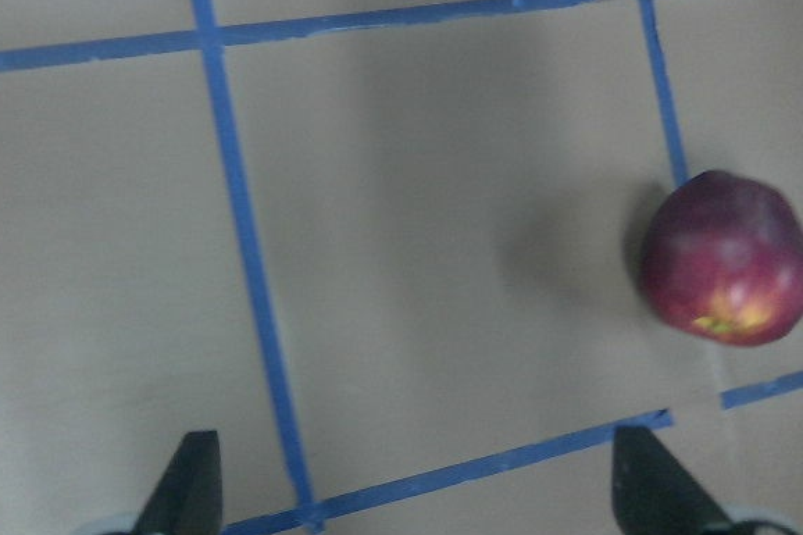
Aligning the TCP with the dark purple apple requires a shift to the right.
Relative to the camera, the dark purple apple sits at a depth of three hundred fifteen millimetres.
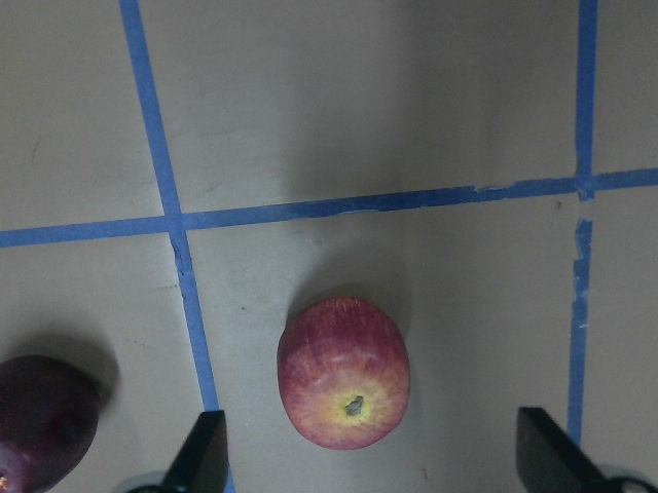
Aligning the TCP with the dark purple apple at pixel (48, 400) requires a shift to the left.
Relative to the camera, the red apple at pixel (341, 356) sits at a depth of two hundred thirty-eight millimetres.
